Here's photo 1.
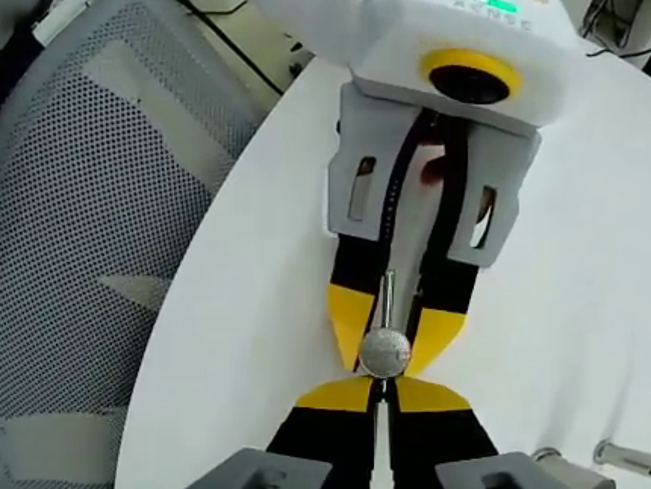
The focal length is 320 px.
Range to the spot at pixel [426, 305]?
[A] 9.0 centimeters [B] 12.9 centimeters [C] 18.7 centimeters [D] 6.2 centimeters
[B] 12.9 centimeters
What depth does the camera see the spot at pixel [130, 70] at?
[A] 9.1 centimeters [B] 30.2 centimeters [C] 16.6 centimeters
[C] 16.6 centimeters
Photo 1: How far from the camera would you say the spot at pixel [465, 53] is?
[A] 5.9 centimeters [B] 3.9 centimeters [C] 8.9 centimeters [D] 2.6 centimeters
[A] 5.9 centimeters
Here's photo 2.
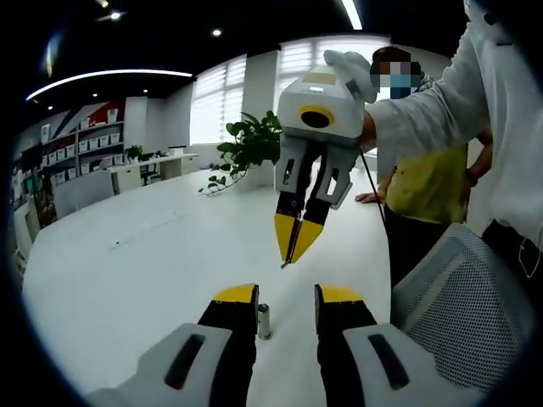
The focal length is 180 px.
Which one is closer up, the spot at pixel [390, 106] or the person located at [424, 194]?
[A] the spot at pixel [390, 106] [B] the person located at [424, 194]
[A] the spot at pixel [390, 106]
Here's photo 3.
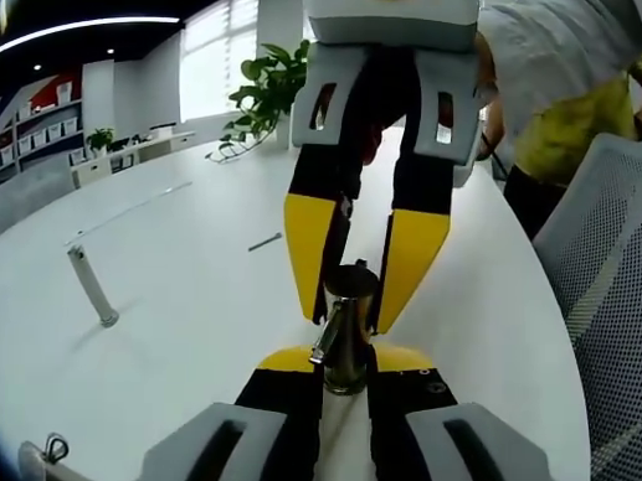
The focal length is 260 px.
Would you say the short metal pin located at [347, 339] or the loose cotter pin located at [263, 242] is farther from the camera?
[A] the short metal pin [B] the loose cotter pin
[B] the loose cotter pin
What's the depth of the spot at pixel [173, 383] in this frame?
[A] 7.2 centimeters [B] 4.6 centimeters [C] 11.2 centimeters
[C] 11.2 centimeters
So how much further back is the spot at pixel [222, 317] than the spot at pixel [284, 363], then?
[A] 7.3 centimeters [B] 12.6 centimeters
[A] 7.3 centimeters
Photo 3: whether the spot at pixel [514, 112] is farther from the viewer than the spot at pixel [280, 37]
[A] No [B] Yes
[A] No
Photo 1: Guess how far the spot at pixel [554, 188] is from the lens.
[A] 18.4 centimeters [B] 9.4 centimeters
[A] 18.4 centimeters
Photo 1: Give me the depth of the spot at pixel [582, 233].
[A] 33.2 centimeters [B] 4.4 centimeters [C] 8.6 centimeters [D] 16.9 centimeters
[D] 16.9 centimeters
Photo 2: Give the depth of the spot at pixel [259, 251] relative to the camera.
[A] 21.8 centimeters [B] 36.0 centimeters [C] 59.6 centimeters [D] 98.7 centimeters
[B] 36.0 centimeters
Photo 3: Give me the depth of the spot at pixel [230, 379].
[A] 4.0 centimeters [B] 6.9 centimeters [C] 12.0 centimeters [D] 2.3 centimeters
[C] 12.0 centimeters
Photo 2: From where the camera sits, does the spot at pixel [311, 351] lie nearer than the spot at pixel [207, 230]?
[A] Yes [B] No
[A] Yes
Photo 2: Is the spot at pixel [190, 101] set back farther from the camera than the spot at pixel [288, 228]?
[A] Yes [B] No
[A] Yes
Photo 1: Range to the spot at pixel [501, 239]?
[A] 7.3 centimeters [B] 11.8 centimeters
[B] 11.8 centimeters
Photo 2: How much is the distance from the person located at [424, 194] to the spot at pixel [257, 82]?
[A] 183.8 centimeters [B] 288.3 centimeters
[B] 288.3 centimeters
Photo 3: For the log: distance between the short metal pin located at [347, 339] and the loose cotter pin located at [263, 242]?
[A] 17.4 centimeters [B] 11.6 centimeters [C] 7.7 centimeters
[A] 17.4 centimeters
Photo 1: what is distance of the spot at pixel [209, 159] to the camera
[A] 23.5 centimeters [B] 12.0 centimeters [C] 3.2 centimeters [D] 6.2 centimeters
[A] 23.5 centimeters
